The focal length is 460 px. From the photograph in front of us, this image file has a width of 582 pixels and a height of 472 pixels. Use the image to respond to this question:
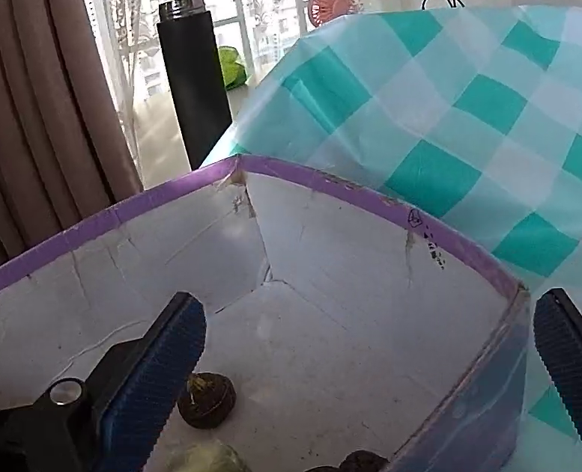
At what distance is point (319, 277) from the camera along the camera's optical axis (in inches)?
13.44

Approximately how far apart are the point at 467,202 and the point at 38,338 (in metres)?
0.355

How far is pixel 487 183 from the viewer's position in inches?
13.60

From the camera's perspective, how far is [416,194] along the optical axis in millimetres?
361

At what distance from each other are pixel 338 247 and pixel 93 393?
0.763ft

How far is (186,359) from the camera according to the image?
4.16 inches

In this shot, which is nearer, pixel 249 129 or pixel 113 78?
pixel 249 129

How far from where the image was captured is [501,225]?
0.360 m

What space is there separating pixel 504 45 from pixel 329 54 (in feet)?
0.681

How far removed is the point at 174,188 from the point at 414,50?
0.779 ft

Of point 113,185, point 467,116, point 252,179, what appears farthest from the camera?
point 113,185

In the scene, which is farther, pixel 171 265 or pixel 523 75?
pixel 523 75

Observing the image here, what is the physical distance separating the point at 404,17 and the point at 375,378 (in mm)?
304

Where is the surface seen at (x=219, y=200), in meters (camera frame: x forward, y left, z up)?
(0.347, 0.054, 0.026)

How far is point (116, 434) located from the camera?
0.075m

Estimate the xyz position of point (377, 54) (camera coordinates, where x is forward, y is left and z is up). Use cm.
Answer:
(36.6, -7.1, 15.3)

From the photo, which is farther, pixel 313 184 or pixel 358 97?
pixel 358 97

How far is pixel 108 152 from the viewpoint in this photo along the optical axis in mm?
776

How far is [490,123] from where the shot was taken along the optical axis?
375 mm

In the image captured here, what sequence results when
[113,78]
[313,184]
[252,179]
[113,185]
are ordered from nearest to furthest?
[313,184], [252,179], [113,185], [113,78]

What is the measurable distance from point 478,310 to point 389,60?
0.250 meters

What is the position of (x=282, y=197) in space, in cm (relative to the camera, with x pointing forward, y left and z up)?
(32.9, 0.6, 2.7)

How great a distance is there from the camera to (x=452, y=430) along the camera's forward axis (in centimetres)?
13.5
